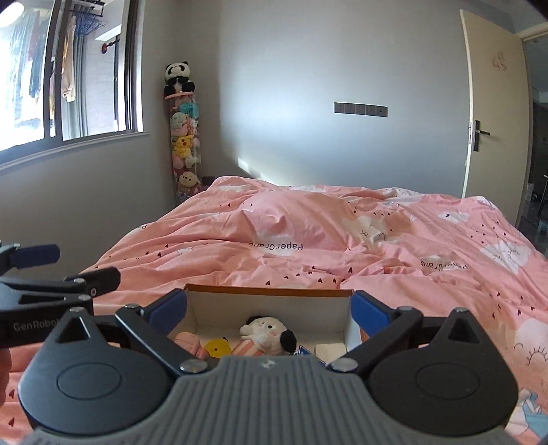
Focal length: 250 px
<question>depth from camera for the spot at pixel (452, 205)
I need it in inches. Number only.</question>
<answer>40.4</answer>
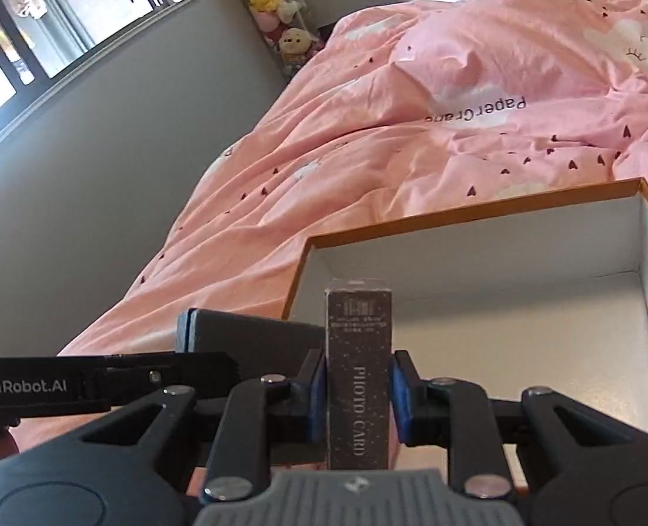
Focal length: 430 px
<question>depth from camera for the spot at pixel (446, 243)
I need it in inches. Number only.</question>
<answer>14.5</answer>
